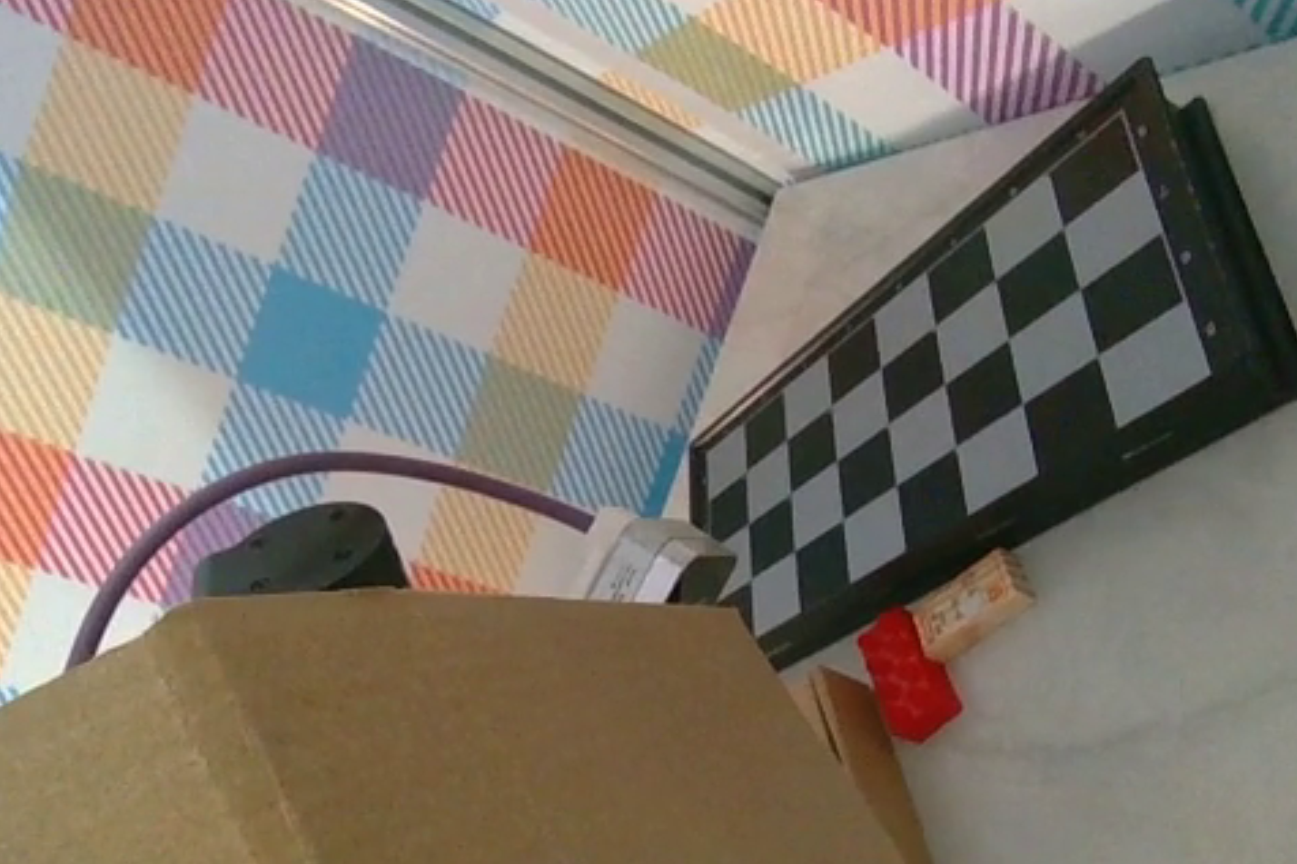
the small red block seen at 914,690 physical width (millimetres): 32
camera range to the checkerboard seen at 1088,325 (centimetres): 47.3
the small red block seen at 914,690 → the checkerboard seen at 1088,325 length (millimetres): 188
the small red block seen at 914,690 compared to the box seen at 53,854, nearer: box
